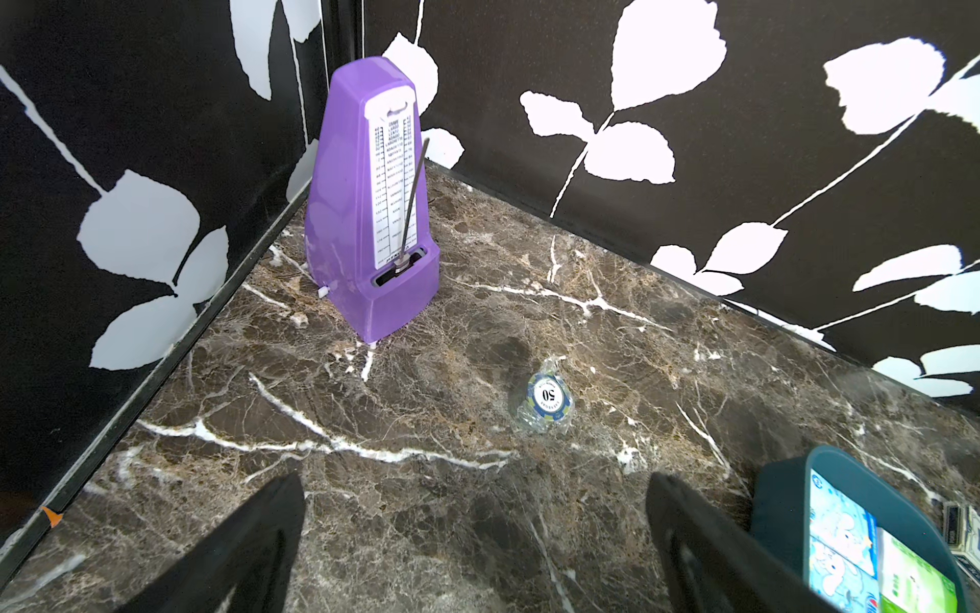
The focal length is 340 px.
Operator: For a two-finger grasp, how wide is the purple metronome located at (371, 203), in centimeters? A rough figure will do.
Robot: 9 centimeters
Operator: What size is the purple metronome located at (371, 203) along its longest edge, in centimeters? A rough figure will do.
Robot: 20 centimeters
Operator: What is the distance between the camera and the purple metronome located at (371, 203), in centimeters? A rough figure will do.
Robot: 22 centimeters
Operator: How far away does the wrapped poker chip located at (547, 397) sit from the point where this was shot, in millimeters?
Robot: 289 millimeters
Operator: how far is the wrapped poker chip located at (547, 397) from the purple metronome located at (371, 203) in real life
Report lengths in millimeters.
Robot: 197 millimeters
